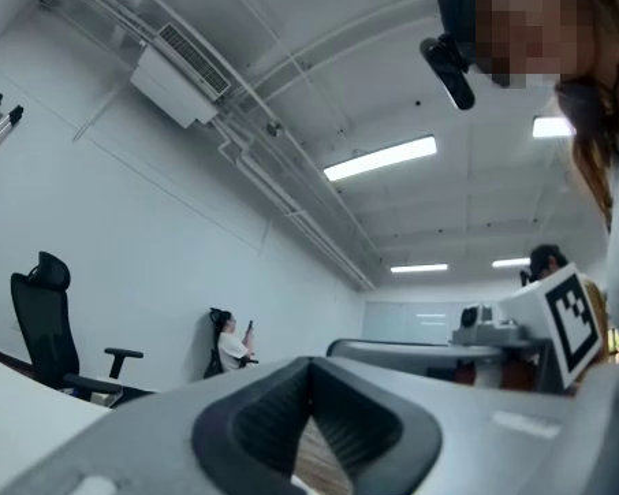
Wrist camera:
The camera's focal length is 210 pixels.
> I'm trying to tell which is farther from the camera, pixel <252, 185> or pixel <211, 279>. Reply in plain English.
Of pixel <252, 185> and pixel <211, 279>, the one sitting further away is pixel <252, 185>.
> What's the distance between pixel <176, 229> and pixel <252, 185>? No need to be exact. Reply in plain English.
The vector from pixel <176, 229> to pixel <252, 185> has a length of 129 cm.
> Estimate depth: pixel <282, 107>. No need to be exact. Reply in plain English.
In camera coordinates, pixel <282, 107> has a depth of 227 cm.
